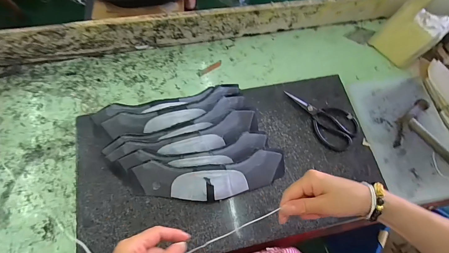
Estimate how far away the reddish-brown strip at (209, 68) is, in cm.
64.8
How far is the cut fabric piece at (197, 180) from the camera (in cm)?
49.0
